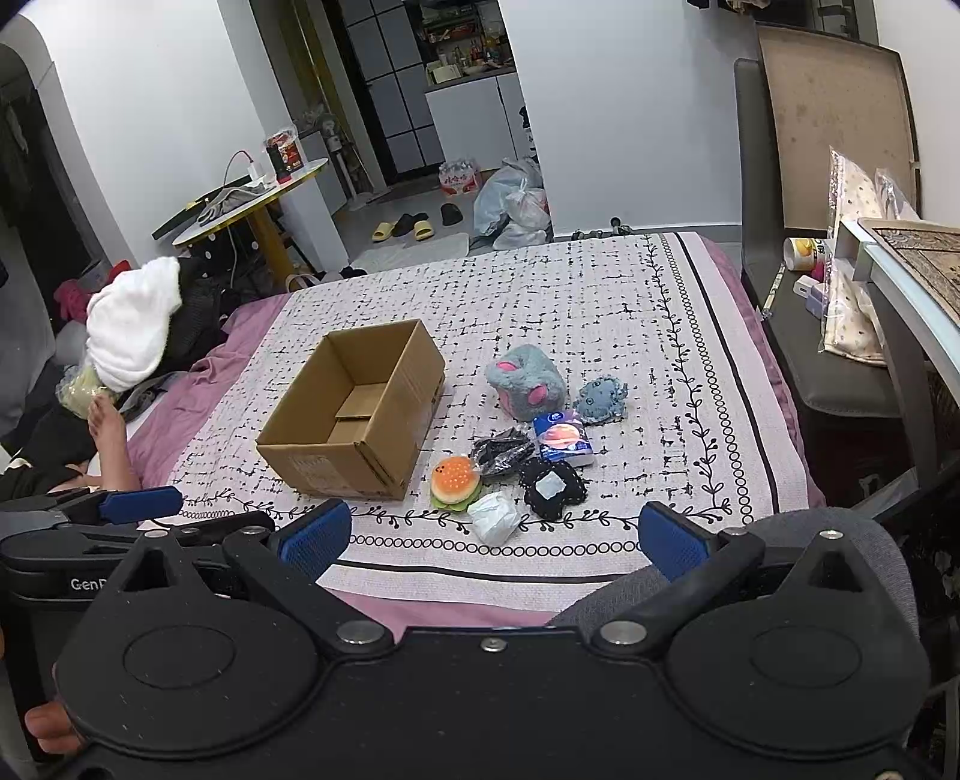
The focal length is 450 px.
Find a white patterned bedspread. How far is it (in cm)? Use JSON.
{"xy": [641, 309], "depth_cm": 62.9}
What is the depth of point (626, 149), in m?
1.472
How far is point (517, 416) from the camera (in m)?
0.524
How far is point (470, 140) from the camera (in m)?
2.661
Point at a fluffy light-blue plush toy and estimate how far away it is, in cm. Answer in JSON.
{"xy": [528, 383], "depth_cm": 49.0}
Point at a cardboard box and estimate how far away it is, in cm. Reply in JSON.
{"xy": [371, 445], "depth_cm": 41.3}
